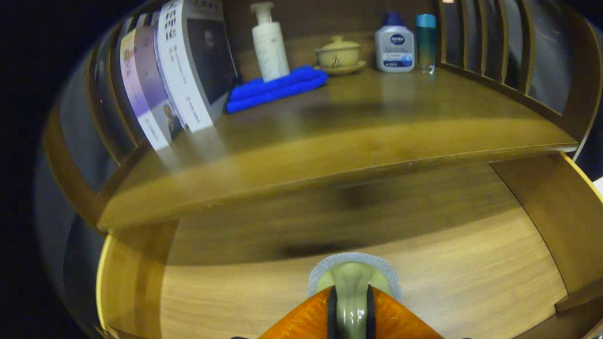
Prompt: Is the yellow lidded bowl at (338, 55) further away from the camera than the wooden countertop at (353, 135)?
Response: yes

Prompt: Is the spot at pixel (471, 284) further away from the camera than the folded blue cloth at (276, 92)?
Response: no

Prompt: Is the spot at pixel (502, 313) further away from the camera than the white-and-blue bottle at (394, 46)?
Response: no

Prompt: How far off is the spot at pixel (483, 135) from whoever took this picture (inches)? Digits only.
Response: 5.1

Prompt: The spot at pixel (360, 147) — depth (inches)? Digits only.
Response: 5.7

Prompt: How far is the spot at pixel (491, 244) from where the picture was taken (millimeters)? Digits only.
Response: 148

